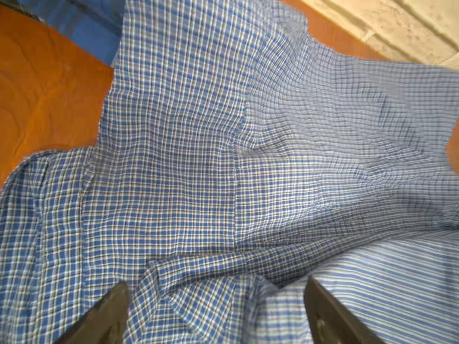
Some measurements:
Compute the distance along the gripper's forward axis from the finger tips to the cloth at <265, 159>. 5.6 in.
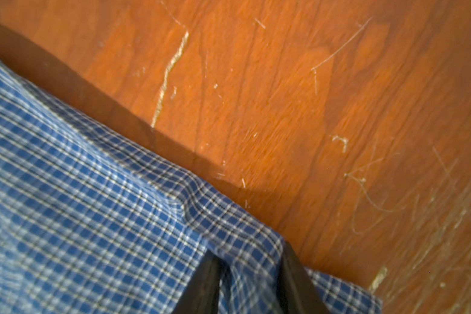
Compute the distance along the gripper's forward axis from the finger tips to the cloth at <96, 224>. 0.3 in.
